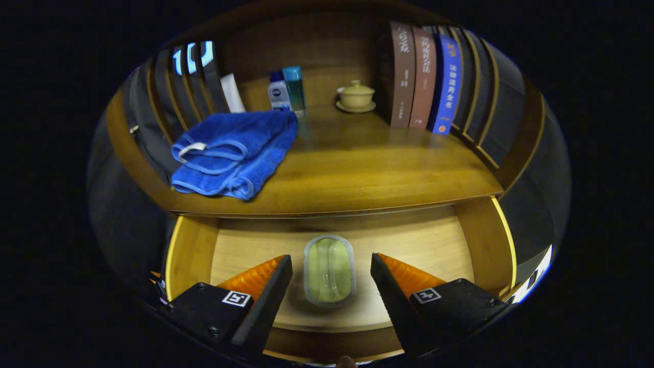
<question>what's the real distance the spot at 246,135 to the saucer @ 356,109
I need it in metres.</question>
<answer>Approx. 0.236m</answer>
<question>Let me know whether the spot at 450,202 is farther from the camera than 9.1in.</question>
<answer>No</answer>
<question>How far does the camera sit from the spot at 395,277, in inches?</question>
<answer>Approx. 3.7in</answer>
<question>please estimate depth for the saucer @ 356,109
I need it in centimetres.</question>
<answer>Approx. 30.7cm</answer>
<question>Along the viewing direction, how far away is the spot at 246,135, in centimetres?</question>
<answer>Approx. 17.4cm</answer>
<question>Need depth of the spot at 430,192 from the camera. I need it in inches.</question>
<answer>Approx. 6.6in</answer>
